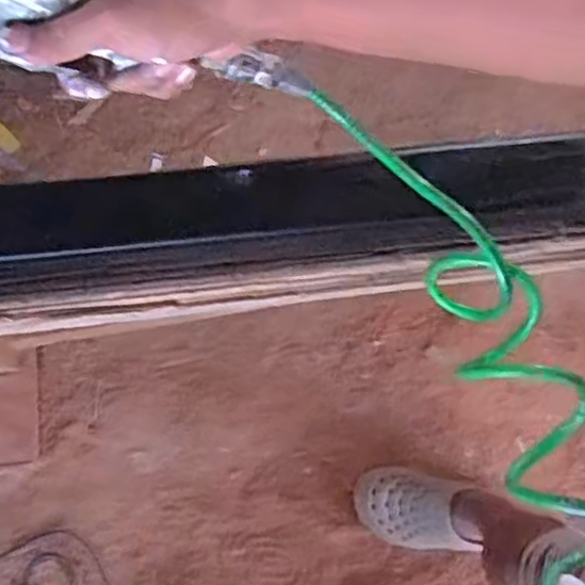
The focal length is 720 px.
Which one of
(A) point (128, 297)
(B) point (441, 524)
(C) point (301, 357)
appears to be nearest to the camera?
(A) point (128, 297)

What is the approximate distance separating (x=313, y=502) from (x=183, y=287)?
801 mm

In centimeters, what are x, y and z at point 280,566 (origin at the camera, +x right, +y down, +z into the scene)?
(-2.2, 47.6, 124.5)

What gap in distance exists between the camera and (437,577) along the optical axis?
4.125ft

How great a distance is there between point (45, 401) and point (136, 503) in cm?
24.5

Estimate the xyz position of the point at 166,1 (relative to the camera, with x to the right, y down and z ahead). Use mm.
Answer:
(-66, -152, 371)

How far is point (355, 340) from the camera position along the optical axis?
4.348 feet

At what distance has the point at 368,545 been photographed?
1.268 m

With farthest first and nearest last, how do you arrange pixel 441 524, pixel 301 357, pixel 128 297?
pixel 301 357
pixel 441 524
pixel 128 297

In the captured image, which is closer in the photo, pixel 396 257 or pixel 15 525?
pixel 396 257

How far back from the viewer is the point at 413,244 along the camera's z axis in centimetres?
60.7

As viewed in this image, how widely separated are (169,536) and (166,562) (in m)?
0.043

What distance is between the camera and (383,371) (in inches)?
51.99

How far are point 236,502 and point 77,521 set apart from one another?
28.2 centimetres

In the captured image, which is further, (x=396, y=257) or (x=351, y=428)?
(x=351, y=428)

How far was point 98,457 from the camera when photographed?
4.115ft

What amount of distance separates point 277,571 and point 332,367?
37.0cm

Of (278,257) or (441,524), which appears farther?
(441,524)

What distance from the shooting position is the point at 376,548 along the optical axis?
4.165 feet

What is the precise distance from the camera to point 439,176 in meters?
0.605

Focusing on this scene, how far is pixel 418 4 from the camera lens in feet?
1.209

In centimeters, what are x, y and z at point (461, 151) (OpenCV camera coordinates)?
(13.0, -10.9, 57.5)

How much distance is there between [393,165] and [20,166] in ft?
3.398
